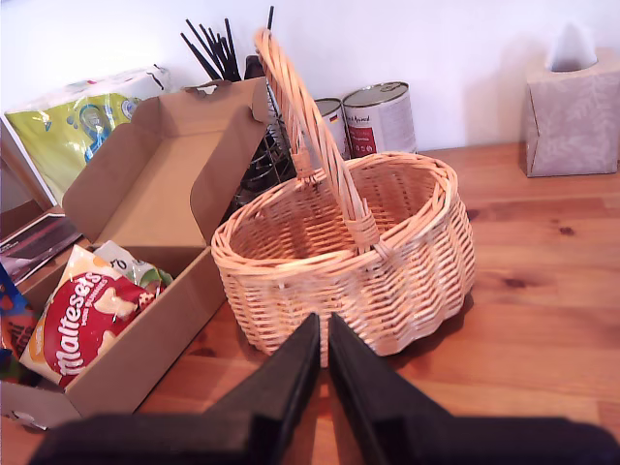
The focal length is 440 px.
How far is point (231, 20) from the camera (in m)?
0.706
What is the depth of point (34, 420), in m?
0.377
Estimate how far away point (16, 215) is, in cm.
91.6
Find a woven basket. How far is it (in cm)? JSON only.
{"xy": [340, 262], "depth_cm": 29.7}
